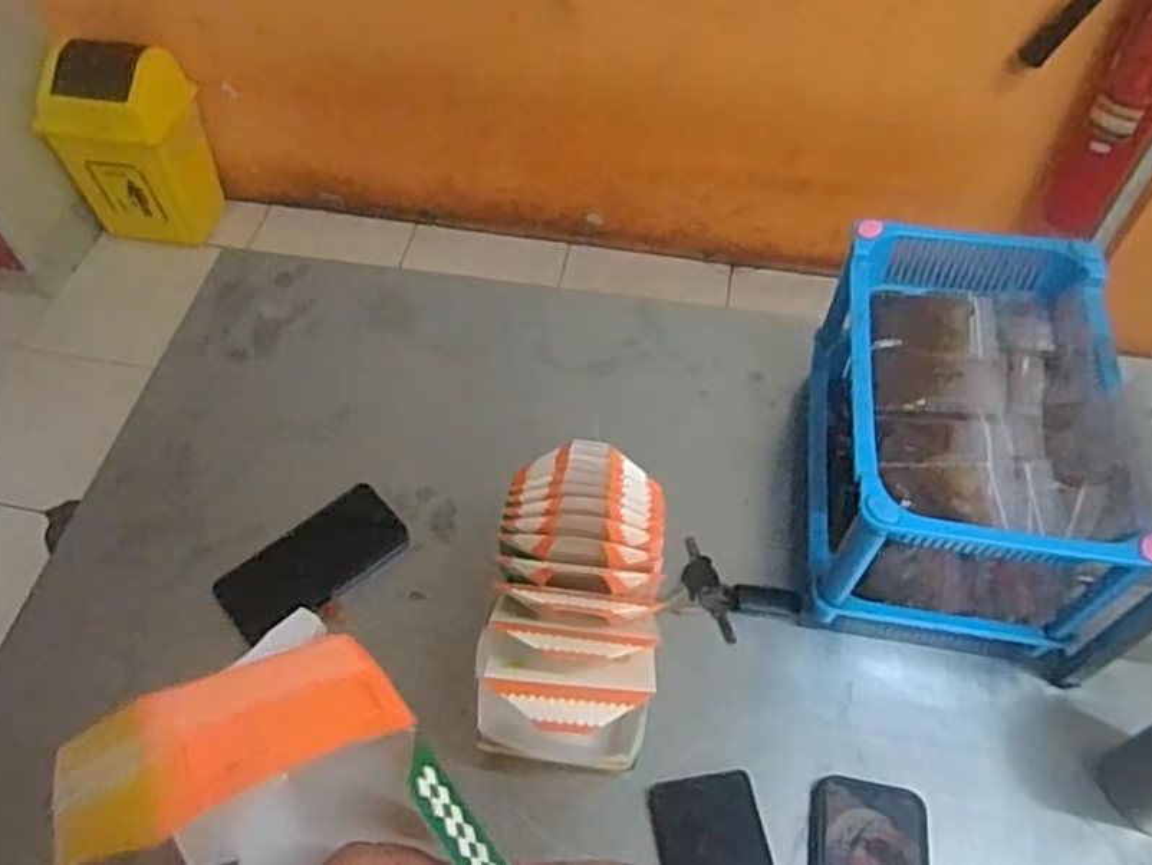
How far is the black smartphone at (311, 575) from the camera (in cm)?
81.5
